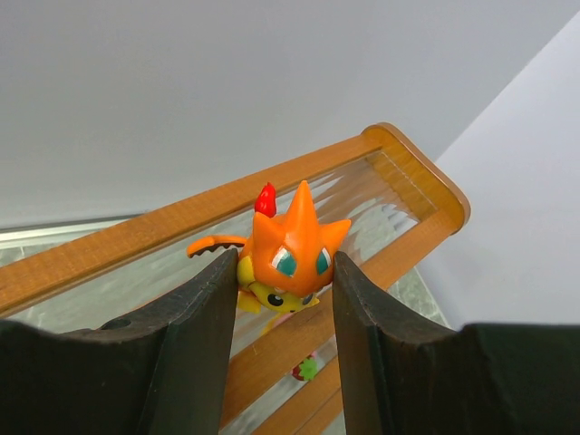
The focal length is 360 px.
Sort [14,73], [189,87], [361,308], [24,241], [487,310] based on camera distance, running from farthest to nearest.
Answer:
[487,310] → [24,241] → [189,87] → [14,73] → [361,308]

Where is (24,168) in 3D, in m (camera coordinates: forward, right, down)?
(0.342, -0.264, -0.046)

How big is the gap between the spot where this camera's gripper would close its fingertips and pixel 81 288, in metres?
0.089

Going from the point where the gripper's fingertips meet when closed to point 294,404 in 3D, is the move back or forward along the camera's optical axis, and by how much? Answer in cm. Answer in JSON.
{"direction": "forward", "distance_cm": 13.1}

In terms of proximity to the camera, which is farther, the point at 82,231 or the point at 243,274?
the point at 82,231

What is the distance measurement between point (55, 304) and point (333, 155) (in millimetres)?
190

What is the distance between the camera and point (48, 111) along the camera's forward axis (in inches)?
11.72

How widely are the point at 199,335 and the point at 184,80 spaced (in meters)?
0.290

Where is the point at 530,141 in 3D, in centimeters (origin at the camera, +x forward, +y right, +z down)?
(48.6, 32.1, -10.2)

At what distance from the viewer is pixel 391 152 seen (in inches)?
11.22

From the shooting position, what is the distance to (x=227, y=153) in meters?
0.428

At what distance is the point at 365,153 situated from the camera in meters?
0.280

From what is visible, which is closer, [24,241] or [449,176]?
[24,241]

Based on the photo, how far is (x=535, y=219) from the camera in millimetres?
493

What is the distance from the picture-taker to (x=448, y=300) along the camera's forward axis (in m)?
0.624

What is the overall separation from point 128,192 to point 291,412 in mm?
311

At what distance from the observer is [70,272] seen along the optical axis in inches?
5.95

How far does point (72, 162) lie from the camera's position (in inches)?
14.06

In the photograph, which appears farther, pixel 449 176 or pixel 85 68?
pixel 449 176

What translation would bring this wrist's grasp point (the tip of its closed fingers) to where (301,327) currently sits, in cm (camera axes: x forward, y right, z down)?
(2.4, 0.7, 3.6)

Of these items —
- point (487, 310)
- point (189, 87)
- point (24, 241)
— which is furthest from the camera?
point (487, 310)

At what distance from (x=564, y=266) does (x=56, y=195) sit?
0.633 meters

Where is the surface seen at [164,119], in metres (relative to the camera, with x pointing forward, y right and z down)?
(0.349, -0.130, -0.095)

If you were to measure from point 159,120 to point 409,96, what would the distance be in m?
0.301

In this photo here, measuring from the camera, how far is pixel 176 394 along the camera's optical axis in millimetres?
69

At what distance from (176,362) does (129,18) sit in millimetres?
277

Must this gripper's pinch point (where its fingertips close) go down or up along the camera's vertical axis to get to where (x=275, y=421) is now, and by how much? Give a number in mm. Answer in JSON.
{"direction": "down", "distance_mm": 138}
